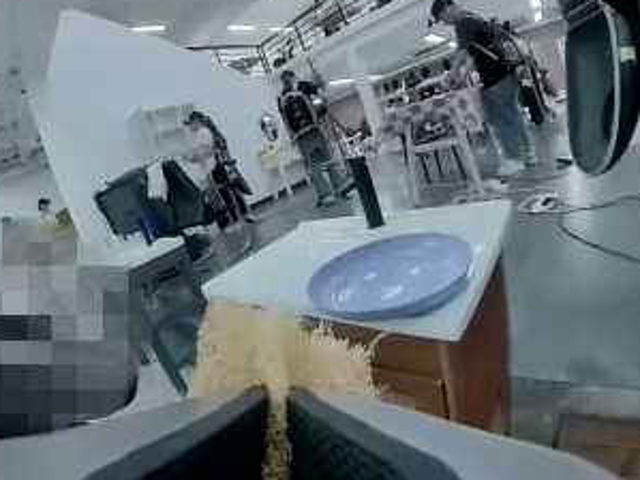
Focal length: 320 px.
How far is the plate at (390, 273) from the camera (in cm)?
44.9
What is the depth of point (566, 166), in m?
1.85
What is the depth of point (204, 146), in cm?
341.6
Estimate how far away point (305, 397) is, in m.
0.09
